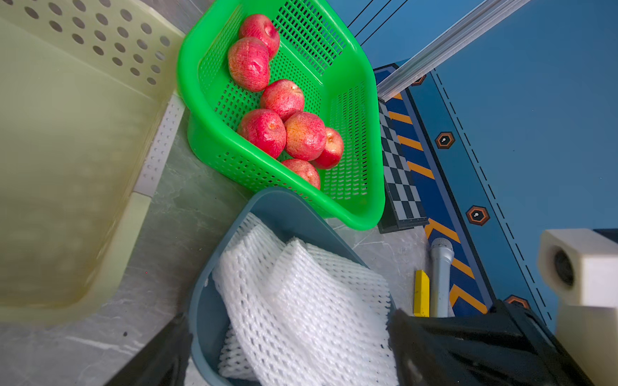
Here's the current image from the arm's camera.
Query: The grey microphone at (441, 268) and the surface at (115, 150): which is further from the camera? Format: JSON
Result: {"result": "grey microphone at (441, 268)"}
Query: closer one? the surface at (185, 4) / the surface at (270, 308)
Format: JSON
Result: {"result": "surface at (270, 308)"}
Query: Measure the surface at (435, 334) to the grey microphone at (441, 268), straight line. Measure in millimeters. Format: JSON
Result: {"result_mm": 412}
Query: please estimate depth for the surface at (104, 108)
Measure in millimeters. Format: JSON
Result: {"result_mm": 203}
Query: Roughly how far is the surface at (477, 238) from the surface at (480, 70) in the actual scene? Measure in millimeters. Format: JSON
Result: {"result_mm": 387}
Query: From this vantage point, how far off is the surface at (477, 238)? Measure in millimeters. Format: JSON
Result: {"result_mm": 609}
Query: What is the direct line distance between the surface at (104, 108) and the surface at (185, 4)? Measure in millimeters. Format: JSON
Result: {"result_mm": 212}
